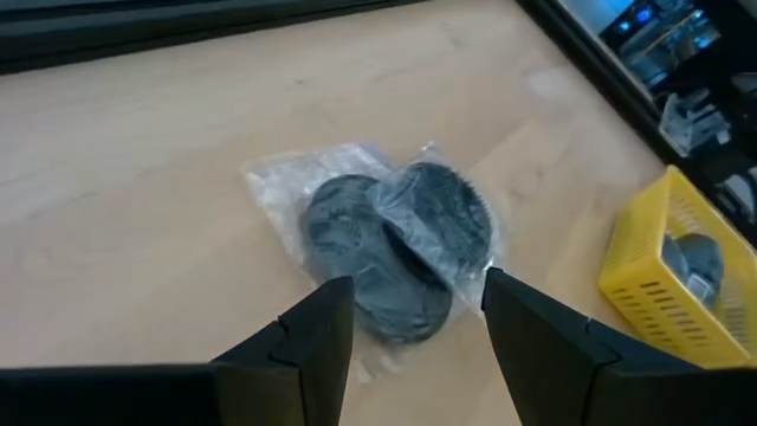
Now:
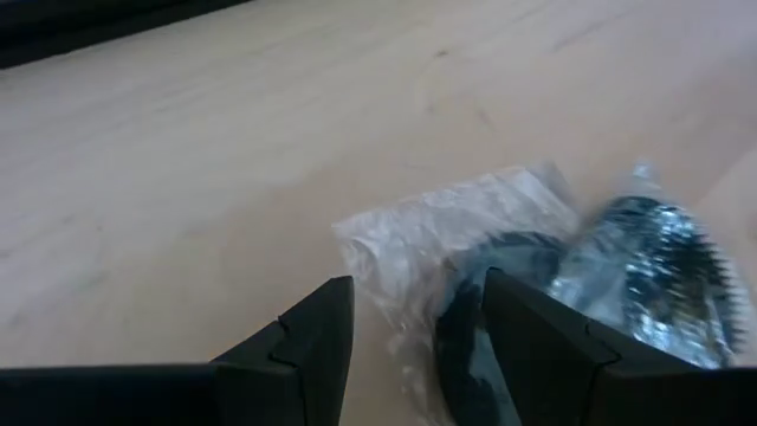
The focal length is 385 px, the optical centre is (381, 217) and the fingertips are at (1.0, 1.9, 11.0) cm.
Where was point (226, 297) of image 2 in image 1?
[168, 211]
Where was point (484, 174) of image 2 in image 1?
[331, 145]
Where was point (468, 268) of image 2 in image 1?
[326, 191]
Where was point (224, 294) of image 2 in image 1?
[166, 209]
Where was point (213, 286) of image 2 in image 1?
[160, 204]
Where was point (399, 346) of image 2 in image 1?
[292, 244]
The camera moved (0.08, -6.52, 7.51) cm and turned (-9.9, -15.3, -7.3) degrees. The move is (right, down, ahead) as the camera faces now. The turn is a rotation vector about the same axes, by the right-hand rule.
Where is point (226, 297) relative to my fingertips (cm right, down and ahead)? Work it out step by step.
Match in image 1: (168, 211)
Lens distortion: small
Corrected for the turn = (168, 211) rotated by (9.9, 15.3, 7.3) degrees = (291, 129)
Disparity in y = 129 − 297 = -168 px
Pixels from centre = 129 − 217 = -88 px
Depth = (focal length × move down − pixels from centre × move ahead) / disparity = (385 × (-6.52) − (-88) × 7.51) / (-168) = (-2510.2 − (-660.88)) / (-168) = -1849.32 / (-168) = 11.0 cm
Right of the camera = (x − centre x) × depth / focal length = (226 − 381) × 11.0 / 385 = -4.4 cm
Down from the camera = (y − centre y) × depth / focal length = (297 − 217) × 11.0 / 385 = 2.3 cm
From the fingertips = (right, down, depth) − fingertips = (-4.4, 2.3, 11.0) − (1.0, 1.9, 11.0) = (-5.4, 0.4, 0.0) cm
Between the fingers? no
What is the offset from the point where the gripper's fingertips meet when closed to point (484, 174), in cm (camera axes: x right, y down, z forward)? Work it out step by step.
Match in image 1: (331, 145)
Lens distortion: small
Corrected for the turn = (331, 145) rotated by (9.9, 15.3, 7.3) degrees = (449, 73)
Disparity in y = 73 − 174 = -101 px
Pixels from centre = 73 − 217 = -144 px
Depth = (focal length × move down − pixels from centre × move ahead) / disparity = (385 × (-6.52) − (-144) × 7.51) / (-101) = (-2510.2 − (-1081.44)) / (-101) = -1428.76 / (-101) = 14.1 cm
Right of the camera = (x − centre x) × depth / focal length = (484 − 381) × 14.1 / 385 = 3.8 cm
Down from the camera = (y − centre y) × depth / focal length = (174 − 217) × 14.1 / 385 = -1.6 cm
From the fingertips = (right, down, depth) − fingertips = (3.8, -1.6, 14.1) − (1.0, 1.9, 11.0) = (2.8, -3.5, 3.1) cm
Between the fingers? no
